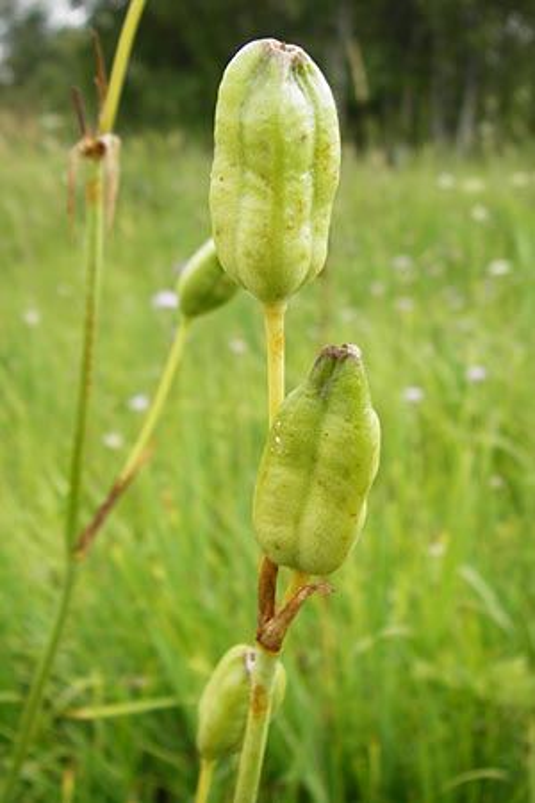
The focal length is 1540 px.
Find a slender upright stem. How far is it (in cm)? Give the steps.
Location: (86, 339)
Opposite edges: (68, 550), (97, 165)
Span in the image = √((97 − 68)² + (550 − 165)²) = 386 px
Physical span ≈ 7.6 cm
Distance from the camera = focal length × physical span / span in the image = 1540 × 7.6 / 386 = 30.3 cm
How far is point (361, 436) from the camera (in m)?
0.217
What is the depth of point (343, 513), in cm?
21.8
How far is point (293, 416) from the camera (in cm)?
21.7
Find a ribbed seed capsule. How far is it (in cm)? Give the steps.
Location: (273, 168)
Opposite edges: (271, 302), (275, 40)
Span in the image = √((275 − 271)² + (302 − 40)²) = 262 px
Physical span ≈ 3.8 cm
Distance from the camera = focal length × physical span / span in the image = 1540 × 3.8 / 262 = 22.3 cm
